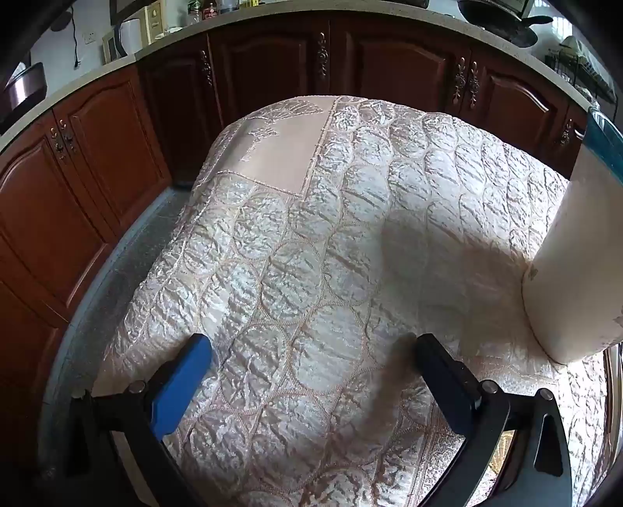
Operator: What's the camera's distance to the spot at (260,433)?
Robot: 73 mm.
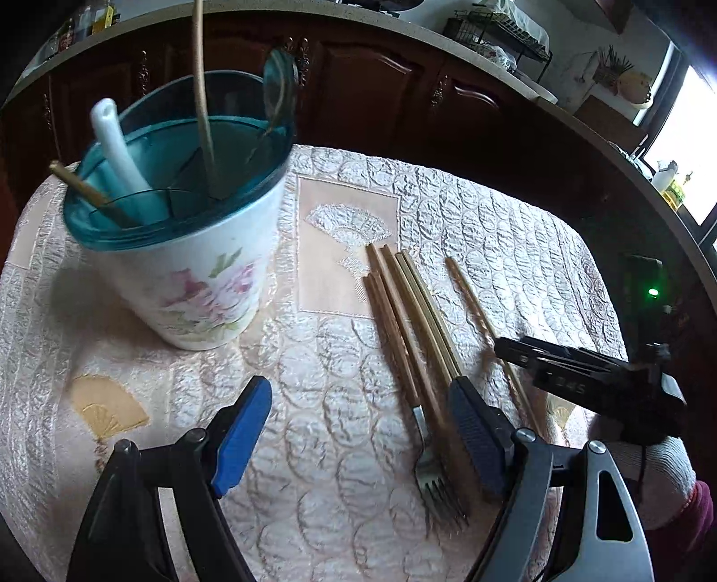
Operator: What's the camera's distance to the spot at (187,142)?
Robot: 118 mm.
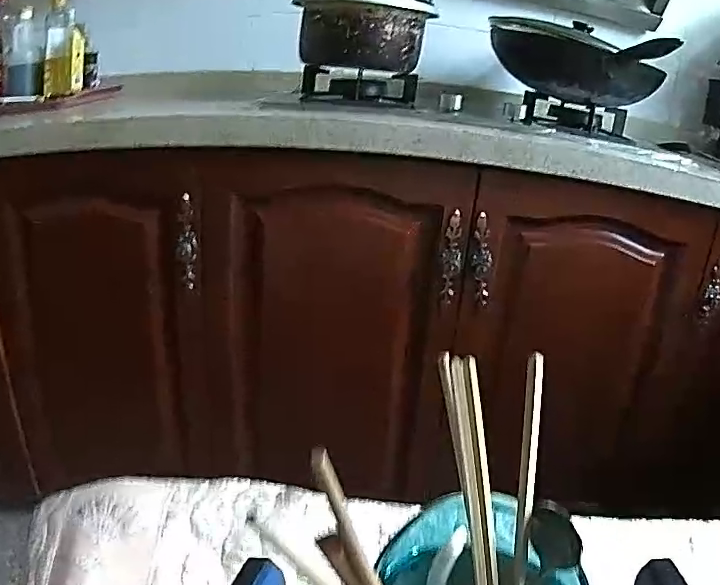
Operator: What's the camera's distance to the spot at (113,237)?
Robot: 916 mm.
